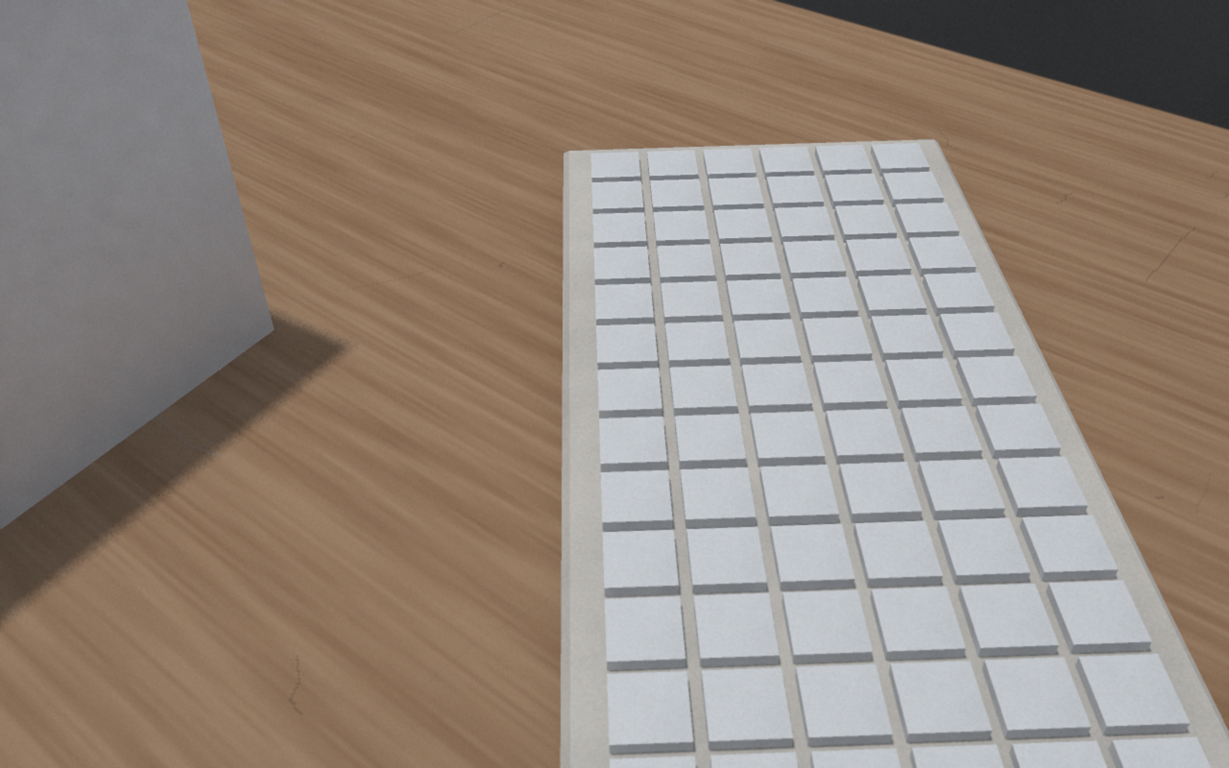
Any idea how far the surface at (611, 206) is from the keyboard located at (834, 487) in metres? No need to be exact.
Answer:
approximately 0.13 m
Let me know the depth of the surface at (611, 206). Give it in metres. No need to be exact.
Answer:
approximately 0.36 m
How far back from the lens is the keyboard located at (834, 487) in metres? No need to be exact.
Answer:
approximately 0.27 m
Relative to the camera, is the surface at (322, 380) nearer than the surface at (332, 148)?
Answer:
yep
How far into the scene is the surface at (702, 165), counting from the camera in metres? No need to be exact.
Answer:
approximately 0.39 m
